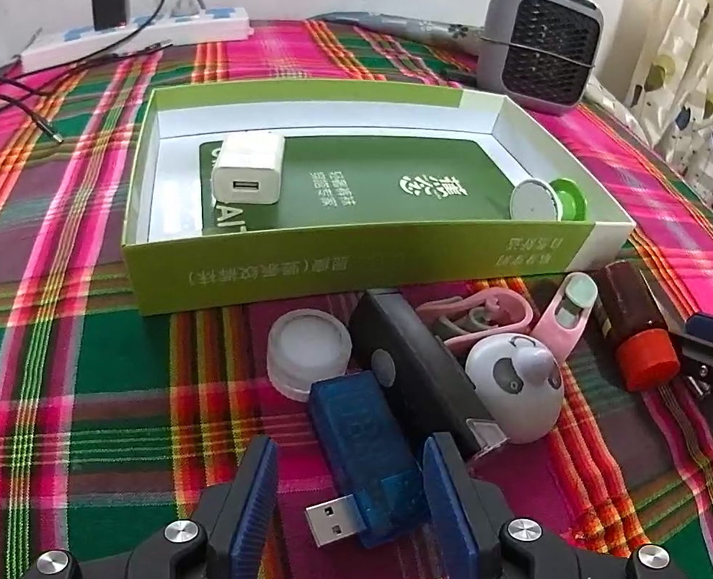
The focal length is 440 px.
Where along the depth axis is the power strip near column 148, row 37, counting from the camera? Somewhere near 0.375 metres.
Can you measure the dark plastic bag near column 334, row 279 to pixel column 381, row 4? I don't see the dark plastic bag anywhere in the frame.
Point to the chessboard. I can't spot any chessboard.
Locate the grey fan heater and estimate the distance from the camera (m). column 541, row 47, 0.335 metres
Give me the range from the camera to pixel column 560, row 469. That's 0.141 metres.
